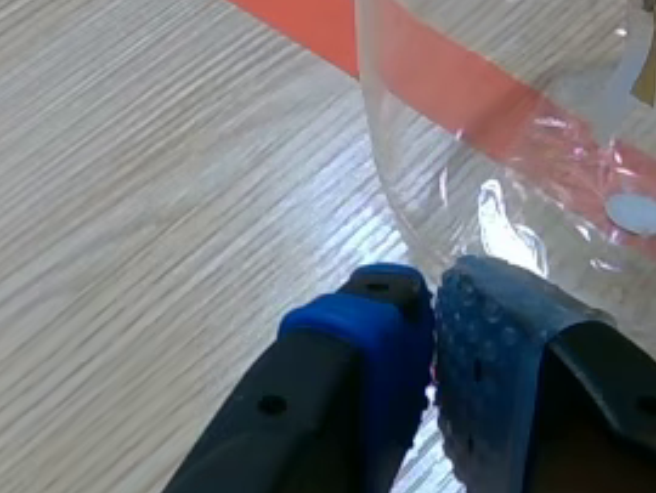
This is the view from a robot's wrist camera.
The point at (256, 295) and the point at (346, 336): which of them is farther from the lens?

The point at (256, 295).

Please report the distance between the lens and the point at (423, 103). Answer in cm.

About 21.1 cm.

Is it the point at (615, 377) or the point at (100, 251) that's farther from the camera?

The point at (100, 251).

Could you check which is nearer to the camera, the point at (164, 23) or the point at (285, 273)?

The point at (285, 273).

